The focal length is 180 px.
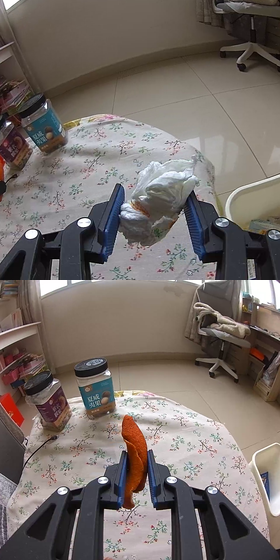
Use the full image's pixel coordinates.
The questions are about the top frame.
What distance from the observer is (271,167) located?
524 millimetres

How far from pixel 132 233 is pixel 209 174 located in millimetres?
290

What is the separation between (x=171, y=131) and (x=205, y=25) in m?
1.171

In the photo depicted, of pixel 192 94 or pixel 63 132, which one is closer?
pixel 63 132

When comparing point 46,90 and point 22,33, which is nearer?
point 22,33

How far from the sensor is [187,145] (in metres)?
0.379

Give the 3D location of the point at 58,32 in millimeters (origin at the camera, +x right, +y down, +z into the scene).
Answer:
(-729, -936, 1262)

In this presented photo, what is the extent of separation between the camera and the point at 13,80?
4.475 ft

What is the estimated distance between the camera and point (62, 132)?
488 mm

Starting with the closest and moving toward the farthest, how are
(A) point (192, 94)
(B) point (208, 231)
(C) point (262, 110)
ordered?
(B) point (208, 231)
(C) point (262, 110)
(A) point (192, 94)

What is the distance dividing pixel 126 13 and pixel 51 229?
5.061 feet

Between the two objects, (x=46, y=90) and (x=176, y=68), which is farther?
(x=46, y=90)

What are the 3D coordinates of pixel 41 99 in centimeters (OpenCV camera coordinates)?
(-26.7, -10.9, 42.3)

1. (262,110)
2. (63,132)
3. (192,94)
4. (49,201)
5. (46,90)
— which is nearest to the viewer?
(49,201)

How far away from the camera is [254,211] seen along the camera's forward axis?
0.294 meters

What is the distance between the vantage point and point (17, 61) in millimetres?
1283

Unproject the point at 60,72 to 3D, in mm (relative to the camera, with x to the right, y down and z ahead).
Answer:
(-766, -647, 1518)

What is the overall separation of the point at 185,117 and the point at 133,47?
956mm

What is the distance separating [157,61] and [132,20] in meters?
0.449

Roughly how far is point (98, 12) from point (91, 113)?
88.3cm

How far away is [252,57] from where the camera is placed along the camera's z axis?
3.919ft

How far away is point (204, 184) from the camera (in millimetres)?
295

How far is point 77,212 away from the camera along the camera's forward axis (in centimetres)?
32.5
